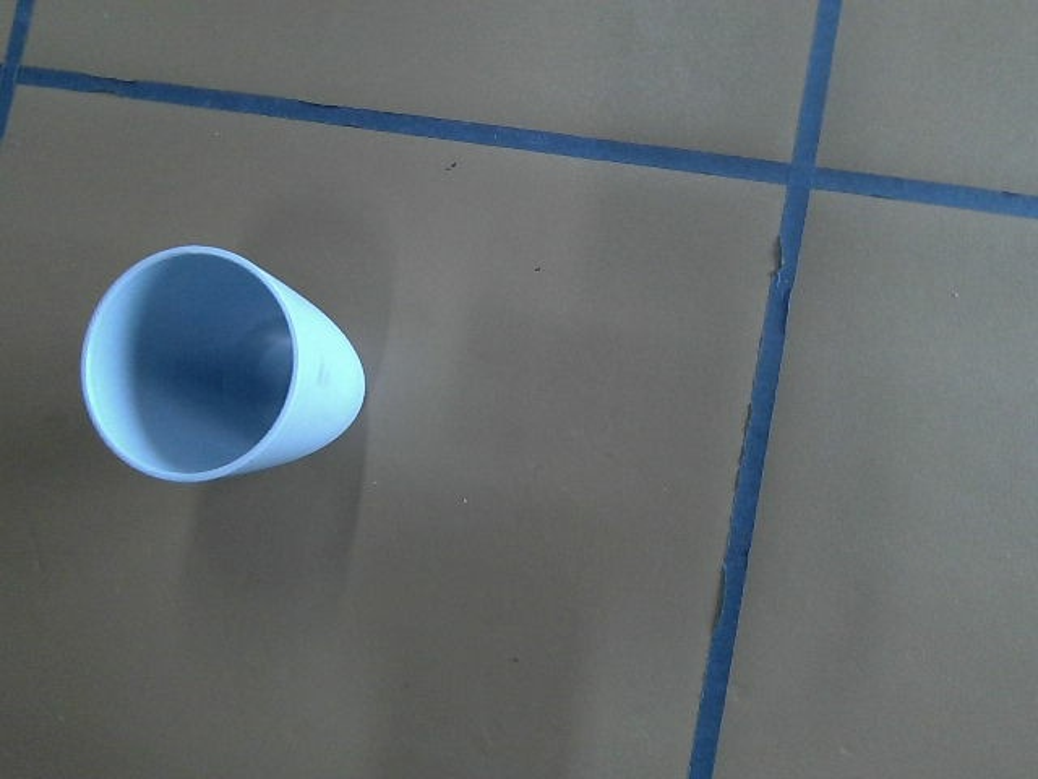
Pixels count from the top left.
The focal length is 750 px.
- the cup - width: 9.6 cm
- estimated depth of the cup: 32.9 cm
